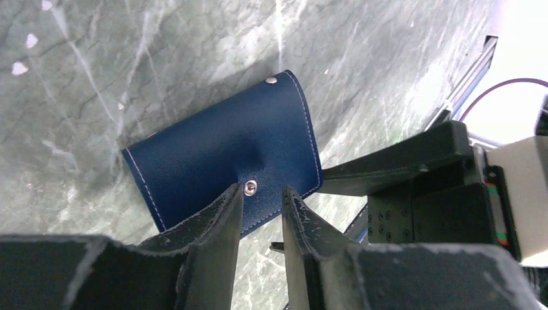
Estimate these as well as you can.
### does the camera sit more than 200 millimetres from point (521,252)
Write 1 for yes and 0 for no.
0

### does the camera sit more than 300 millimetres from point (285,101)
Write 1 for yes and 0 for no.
0

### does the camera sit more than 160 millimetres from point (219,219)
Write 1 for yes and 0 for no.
0

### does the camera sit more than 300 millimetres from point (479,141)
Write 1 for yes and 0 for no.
1

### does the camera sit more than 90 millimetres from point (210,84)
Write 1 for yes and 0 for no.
1

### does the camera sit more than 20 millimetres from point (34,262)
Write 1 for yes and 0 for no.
1

